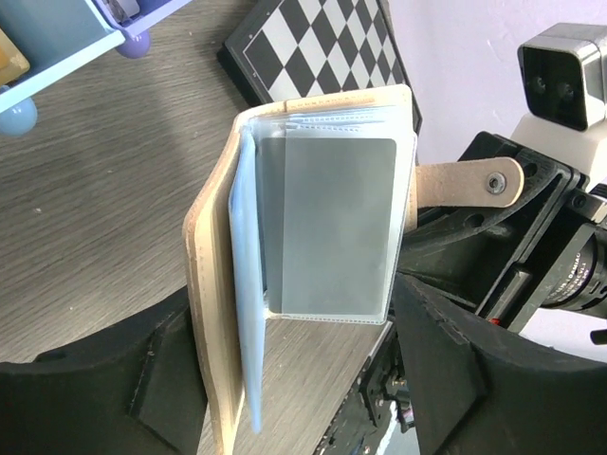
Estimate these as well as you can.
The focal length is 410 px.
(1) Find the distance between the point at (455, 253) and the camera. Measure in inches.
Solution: Roughly 7.9 inches from the viewpoint.
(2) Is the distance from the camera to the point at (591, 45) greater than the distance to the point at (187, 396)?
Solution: yes
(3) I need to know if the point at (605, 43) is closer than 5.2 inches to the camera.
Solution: no
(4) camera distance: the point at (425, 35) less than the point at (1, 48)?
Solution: no
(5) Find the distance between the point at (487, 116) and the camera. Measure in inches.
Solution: Roughly 25.2 inches.
